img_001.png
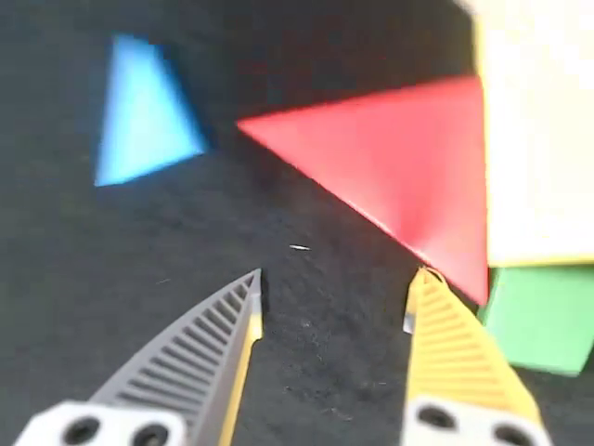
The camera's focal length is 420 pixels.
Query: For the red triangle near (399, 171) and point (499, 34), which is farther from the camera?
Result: The red triangle near (399, 171), it's more distant.
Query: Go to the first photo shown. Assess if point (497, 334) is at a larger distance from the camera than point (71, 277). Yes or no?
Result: No
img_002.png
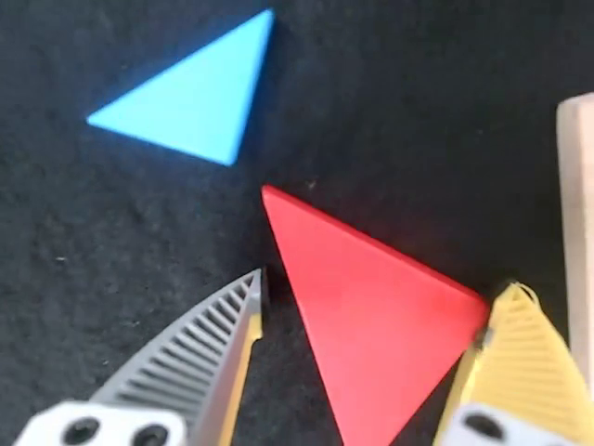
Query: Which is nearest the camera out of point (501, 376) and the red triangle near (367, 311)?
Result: Point (501, 376) is closer.
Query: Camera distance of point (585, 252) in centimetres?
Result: 9.8 centimetres.
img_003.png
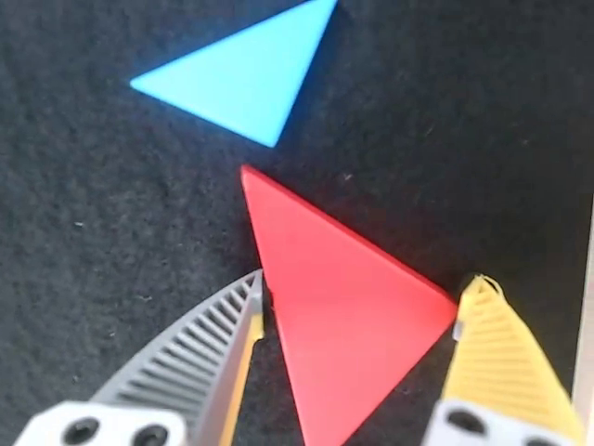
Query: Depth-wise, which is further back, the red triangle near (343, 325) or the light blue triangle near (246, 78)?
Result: The more distant is the red triangle.
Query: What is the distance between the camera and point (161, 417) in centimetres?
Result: 7.1 centimetres from the camera.
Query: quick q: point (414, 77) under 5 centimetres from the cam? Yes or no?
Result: No
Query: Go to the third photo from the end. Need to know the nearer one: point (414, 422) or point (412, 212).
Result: Point (414, 422), by the look of it.
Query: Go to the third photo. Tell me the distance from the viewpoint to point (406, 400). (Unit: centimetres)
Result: Depth: 12.6 centimetres.
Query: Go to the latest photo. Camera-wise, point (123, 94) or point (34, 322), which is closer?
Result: Point (123, 94) is nearer.
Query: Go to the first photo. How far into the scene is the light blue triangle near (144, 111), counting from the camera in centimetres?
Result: Looks like 12.7 centimetres.
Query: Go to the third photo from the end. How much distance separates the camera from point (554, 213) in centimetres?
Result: Its depth is about 12.7 centimetres.
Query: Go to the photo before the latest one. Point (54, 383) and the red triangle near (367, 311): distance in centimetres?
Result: 9.4 centimetres
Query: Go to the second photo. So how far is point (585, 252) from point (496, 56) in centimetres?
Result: 5.0 centimetres
